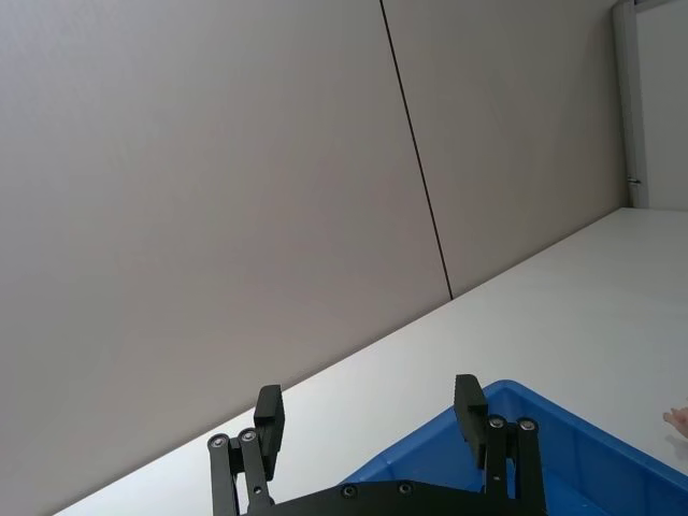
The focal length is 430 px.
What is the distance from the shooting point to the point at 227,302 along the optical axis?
504 mm

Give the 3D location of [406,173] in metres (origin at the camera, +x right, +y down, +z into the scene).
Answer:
(0.085, -0.108, 0.590)

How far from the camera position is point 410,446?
1.007ft

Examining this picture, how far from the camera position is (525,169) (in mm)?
682

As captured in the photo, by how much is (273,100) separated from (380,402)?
1.207ft

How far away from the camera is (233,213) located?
19.42 inches

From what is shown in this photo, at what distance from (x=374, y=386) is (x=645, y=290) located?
369 millimetres

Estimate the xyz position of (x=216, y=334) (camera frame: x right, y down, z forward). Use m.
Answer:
(-0.154, 0.099, 0.504)

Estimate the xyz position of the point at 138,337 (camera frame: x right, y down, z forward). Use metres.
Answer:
(-0.228, 0.094, 0.462)

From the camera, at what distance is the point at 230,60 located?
0.468 meters

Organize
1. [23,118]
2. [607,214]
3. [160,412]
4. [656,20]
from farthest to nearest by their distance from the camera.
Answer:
[607,214]
[656,20]
[160,412]
[23,118]

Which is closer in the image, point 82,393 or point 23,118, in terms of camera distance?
point 23,118

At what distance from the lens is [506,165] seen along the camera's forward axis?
66.5cm

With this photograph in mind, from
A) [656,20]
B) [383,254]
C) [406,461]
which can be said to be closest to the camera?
[406,461]

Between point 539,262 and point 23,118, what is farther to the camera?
point 539,262

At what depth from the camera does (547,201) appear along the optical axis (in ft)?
2.350

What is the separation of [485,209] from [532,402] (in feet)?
1.297

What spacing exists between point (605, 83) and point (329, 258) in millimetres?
578

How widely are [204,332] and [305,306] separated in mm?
129

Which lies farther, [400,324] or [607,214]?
[607,214]

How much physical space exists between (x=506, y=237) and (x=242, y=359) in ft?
1.491

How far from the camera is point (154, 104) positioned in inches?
17.36

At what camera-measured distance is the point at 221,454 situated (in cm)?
14.7
